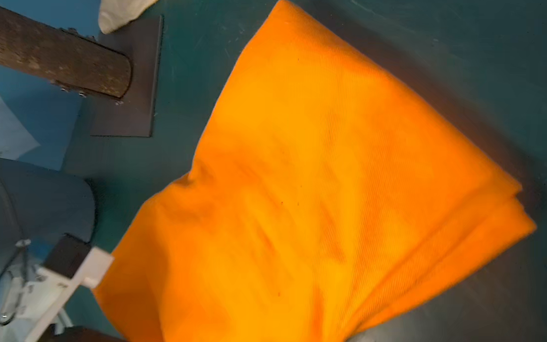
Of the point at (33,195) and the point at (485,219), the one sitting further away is the point at (33,195).
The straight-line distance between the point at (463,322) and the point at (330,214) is 0.116 m.
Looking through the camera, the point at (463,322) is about 0.211 m away.
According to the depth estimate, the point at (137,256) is 0.363 m from the camera.
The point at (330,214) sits 0.234 m from the camera.
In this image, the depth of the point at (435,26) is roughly 0.258 m.
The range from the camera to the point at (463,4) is 0.249 m.
